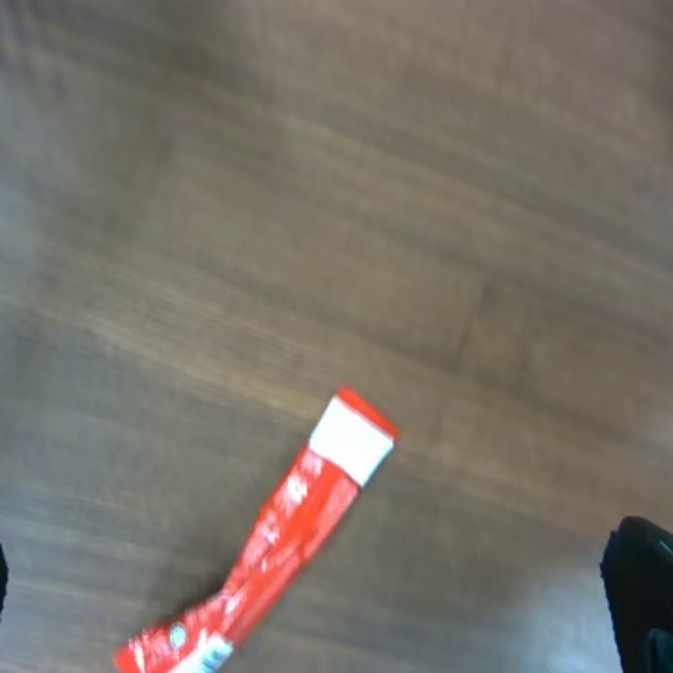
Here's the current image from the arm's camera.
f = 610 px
The gap between the jaw tips and the red packet is about eighteen centimetres.
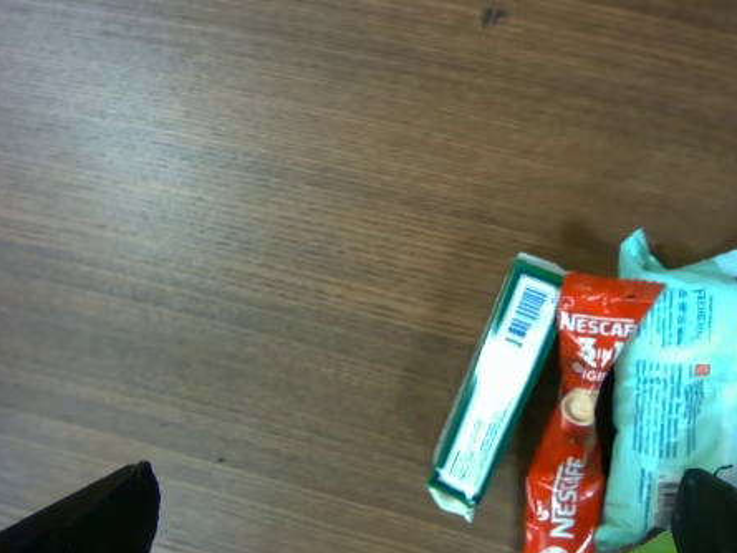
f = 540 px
The gap between the jaw tips and the pale green packet at (721, 363) is about fifteen centimetres.
